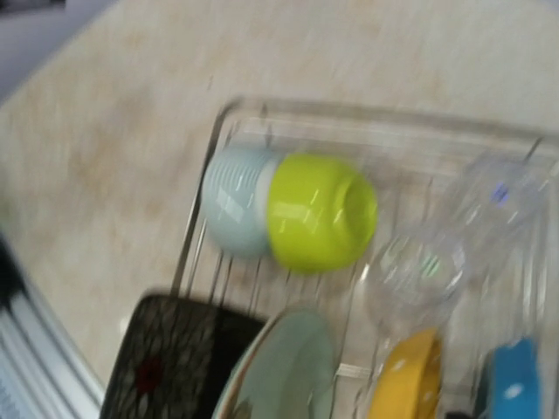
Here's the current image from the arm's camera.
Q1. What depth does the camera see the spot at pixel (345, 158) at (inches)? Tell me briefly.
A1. 18.3 inches, roughly.

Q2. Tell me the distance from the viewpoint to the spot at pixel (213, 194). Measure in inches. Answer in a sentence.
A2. It's roughly 14.0 inches from the lens.

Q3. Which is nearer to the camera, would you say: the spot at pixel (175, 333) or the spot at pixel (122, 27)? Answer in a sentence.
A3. The spot at pixel (175, 333) is nearer the lens.

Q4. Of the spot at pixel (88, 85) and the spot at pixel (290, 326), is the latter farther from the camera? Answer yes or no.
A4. no

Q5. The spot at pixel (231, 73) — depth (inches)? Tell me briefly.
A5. Estimated at 20.8 inches.

